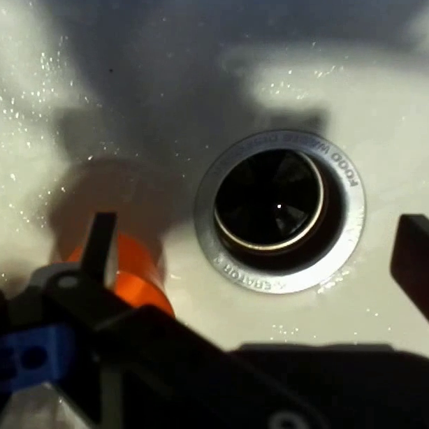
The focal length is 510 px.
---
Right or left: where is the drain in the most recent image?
right

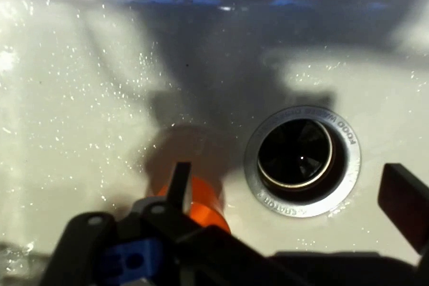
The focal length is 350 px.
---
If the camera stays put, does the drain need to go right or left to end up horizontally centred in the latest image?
left

